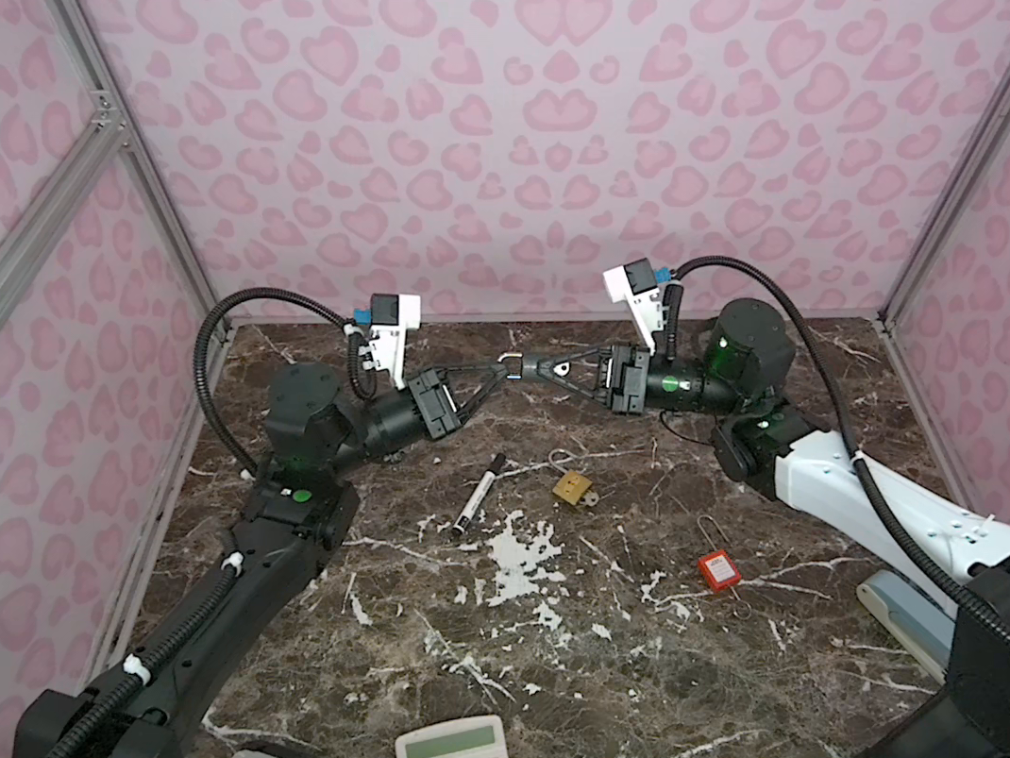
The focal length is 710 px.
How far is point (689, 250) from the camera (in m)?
1.17
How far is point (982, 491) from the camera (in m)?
1.05
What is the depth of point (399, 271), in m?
1.19
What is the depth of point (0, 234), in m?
0.77
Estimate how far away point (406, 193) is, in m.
1.08
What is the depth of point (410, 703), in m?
0.83
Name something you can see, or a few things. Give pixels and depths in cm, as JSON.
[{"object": "brass padlock", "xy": [573, 486], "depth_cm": 100.1}, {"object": "red padlock", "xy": [718, 569], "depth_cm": 91.9}]
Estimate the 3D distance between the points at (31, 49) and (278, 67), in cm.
27.3
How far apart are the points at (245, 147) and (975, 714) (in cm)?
104.7
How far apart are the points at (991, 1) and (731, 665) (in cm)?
87.8
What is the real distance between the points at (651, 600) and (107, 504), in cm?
74.1
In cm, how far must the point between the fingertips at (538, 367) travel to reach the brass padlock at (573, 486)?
35.0
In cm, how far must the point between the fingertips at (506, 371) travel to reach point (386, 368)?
11.7
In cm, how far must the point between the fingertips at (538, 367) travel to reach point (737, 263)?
22.9
